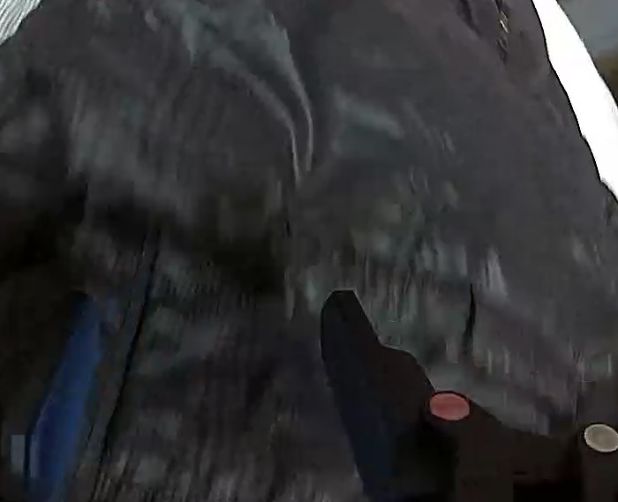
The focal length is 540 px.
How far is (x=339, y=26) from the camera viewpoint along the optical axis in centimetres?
15.5

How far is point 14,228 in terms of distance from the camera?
103 mm

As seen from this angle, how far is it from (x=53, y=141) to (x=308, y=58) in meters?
0.07

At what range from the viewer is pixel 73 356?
0.09 metres

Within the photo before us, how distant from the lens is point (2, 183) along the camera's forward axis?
10.1cm

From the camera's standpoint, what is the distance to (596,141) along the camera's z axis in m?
0.52

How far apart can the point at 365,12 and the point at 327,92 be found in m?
0.04

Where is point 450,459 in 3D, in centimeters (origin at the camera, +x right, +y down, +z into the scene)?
(2.2, 3.1, 7.5)

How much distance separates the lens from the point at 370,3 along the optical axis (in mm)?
165

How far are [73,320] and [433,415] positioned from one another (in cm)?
6.4

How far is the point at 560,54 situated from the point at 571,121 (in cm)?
16.0

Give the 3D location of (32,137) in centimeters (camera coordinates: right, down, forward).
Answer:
(-6.0, -2.4, 10.4)

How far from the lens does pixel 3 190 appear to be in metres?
0.10

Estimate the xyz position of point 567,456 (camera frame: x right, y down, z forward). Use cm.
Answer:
(4.3, 3.4, 7.6)

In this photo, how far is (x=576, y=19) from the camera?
98.5cm

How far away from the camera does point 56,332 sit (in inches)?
3.45
